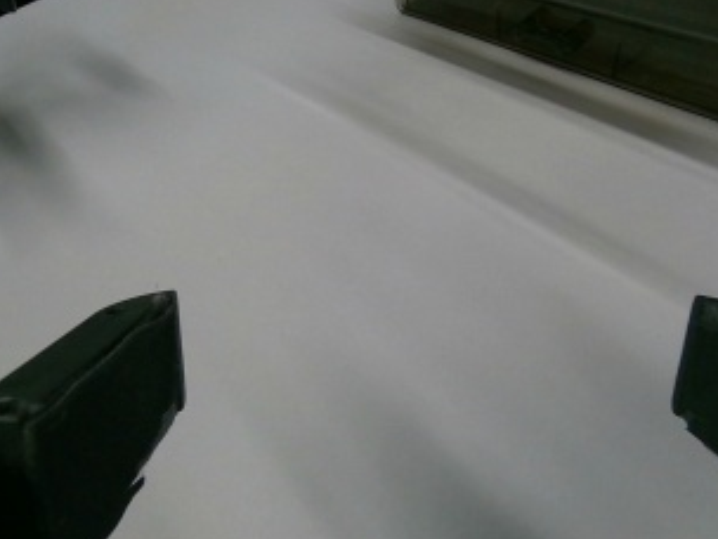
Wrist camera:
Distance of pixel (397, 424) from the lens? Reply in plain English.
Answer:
The range from the camera to pixel (397, 424) is 17.1 cm.
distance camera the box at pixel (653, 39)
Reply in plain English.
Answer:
Relative to the camera, the box at pixel (653, 39) sits at a depth of 22.9 cm.
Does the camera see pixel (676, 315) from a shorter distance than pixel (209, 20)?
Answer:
Yes
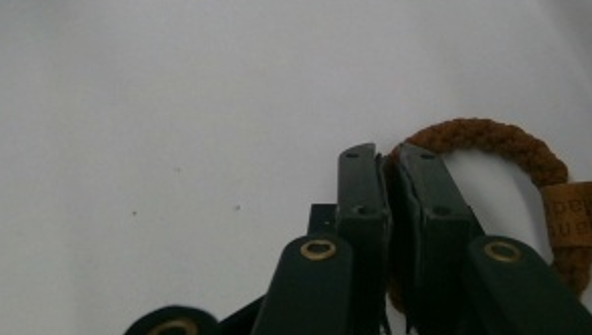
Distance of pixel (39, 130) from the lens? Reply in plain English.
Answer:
The range from the camera to pixel (39, 130) is 14.8 cm.
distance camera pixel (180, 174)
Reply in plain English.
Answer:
Relative to the camera, pixel (180, 174) sits at a depth of 13.1 cm.
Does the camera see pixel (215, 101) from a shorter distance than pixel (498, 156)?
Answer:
No
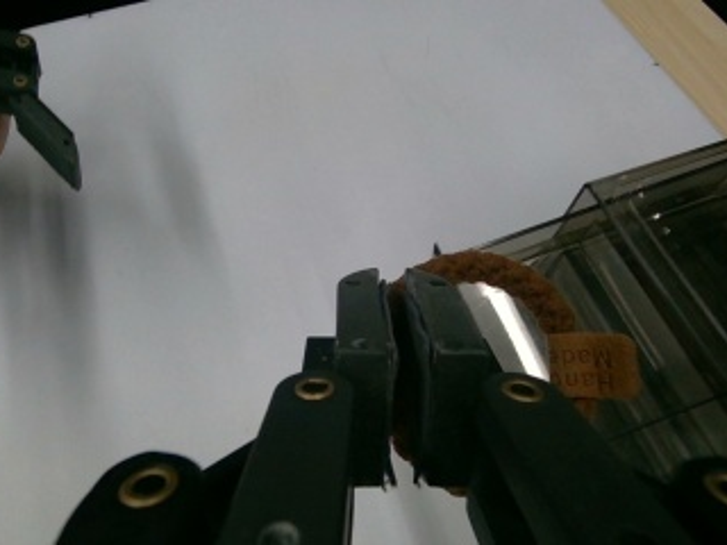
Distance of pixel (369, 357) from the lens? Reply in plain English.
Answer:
The range from the camera to pixel (369, 357) is 7.6 cm.
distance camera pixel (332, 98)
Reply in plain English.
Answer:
Relative to the camera, pixel (332, 98) sits at a depth of 34.4 cm.
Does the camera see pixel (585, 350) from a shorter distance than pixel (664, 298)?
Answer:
Yes
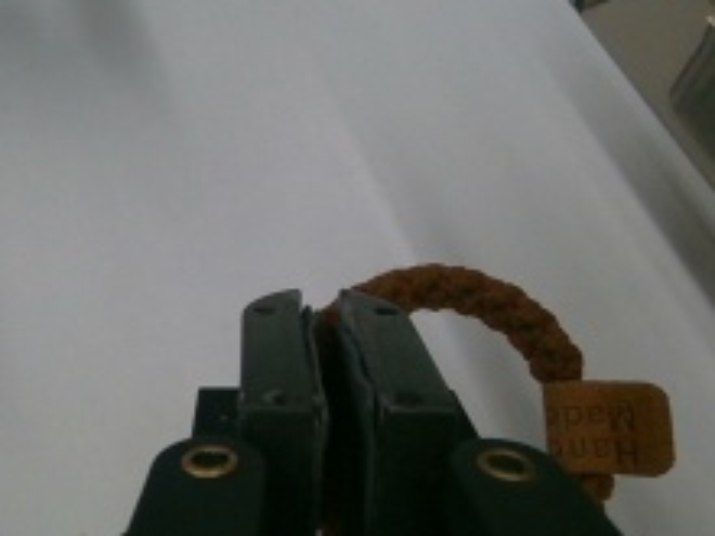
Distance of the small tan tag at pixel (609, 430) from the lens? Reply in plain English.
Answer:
The range from the camera to the small tan tag at pixel (609, 430) is 8.9 cm.
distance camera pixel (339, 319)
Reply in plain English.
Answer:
Relative to the camera, pixel (339, 319) sits at a depth of 9.5 cm.
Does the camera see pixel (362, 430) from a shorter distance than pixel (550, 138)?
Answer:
Yes
